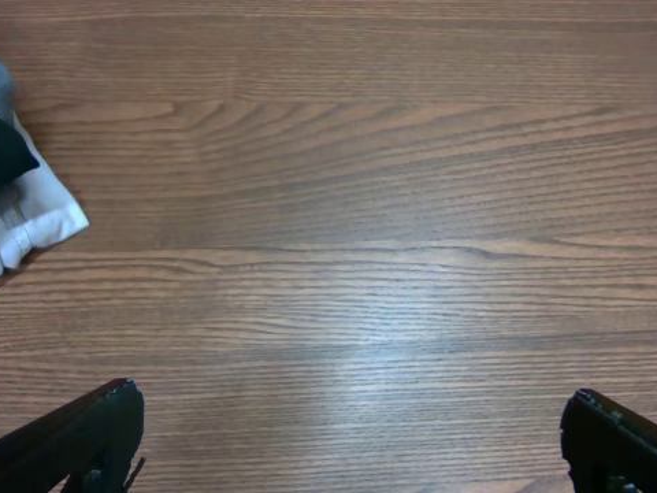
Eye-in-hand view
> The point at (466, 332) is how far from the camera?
30.4 centimetres
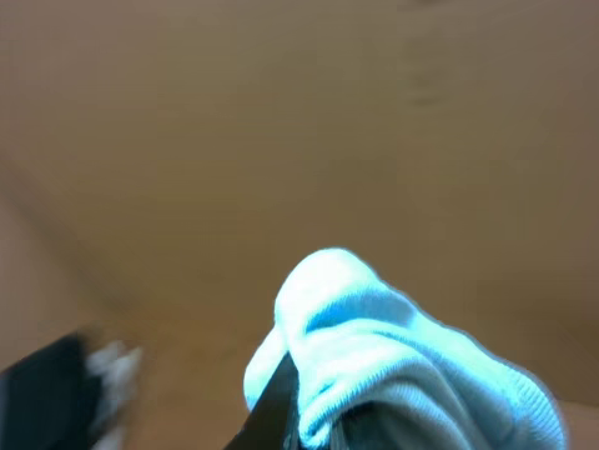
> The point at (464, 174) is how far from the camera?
46.9 centimetres
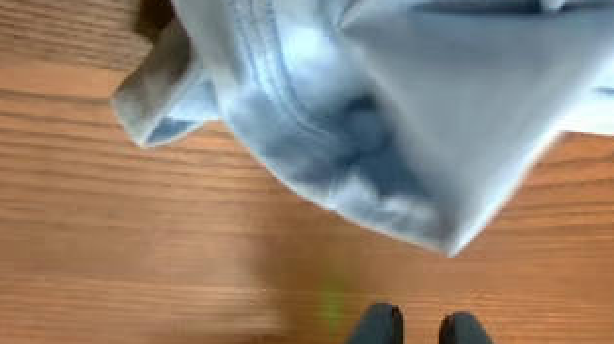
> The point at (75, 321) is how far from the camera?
32.4 centimetres
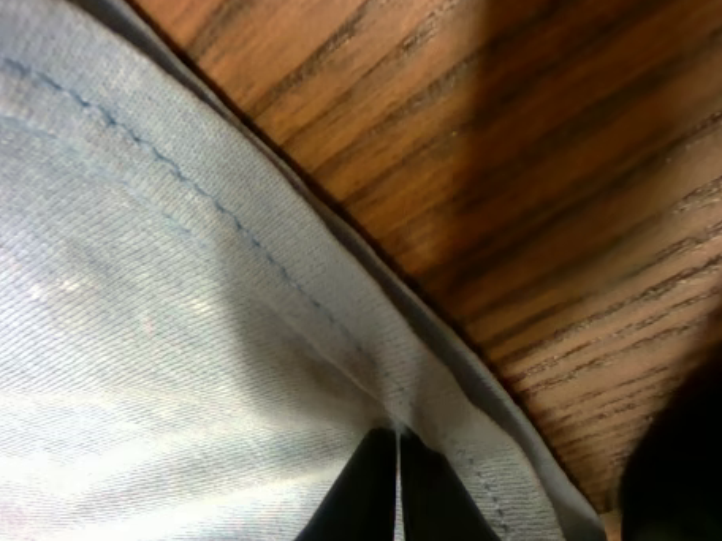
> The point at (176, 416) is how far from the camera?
10.0 centimetres
